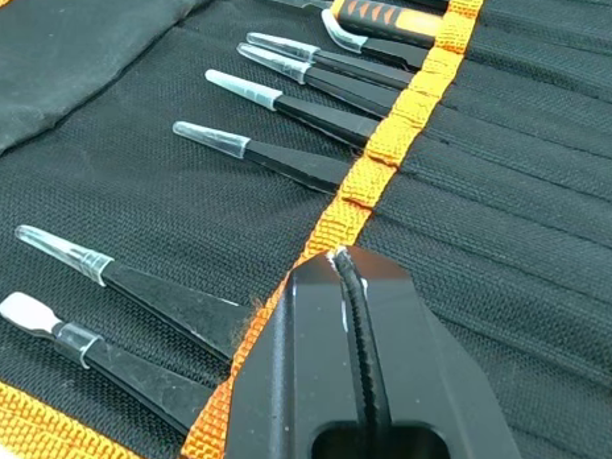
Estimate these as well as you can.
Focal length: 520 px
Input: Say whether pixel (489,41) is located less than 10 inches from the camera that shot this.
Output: yes
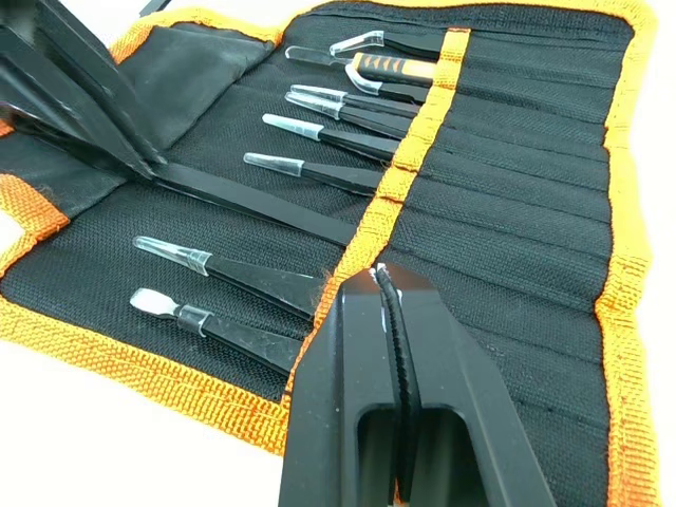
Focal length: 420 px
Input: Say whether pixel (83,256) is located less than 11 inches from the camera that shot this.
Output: yes
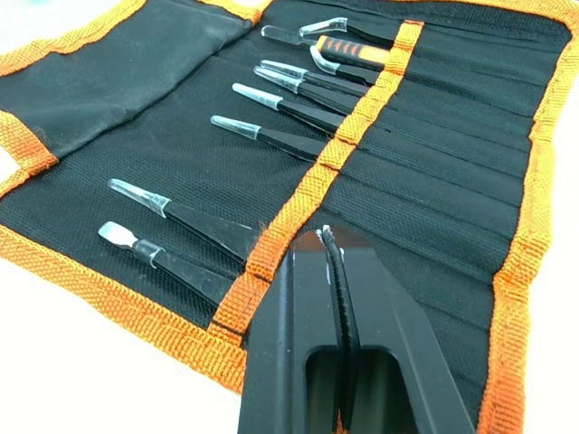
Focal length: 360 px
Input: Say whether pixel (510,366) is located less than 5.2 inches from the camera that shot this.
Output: yes
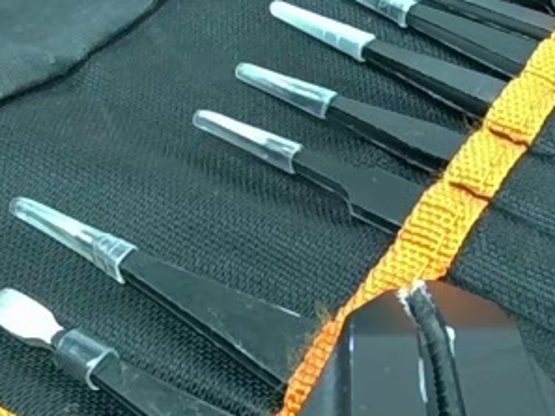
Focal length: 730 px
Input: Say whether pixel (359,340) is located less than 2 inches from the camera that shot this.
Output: no
